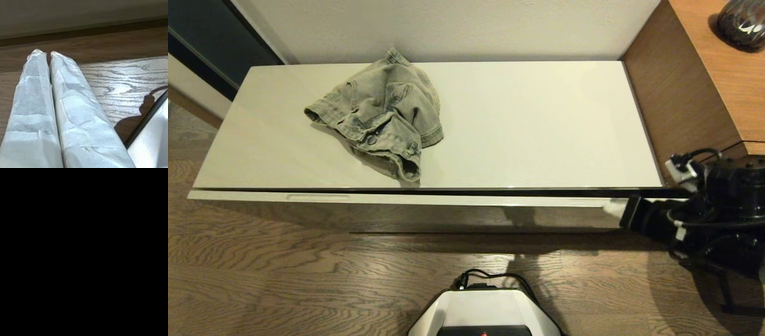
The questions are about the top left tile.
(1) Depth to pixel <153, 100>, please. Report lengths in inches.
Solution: It's 35.4in away.
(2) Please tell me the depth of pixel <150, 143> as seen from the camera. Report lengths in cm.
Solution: Looks like 61.7cm.
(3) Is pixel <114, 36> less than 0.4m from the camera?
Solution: no
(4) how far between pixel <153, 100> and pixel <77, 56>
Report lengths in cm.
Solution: ~22.9cm
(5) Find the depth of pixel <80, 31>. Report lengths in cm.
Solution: Somewhere near 91.6cm.
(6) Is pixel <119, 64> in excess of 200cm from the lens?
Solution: no
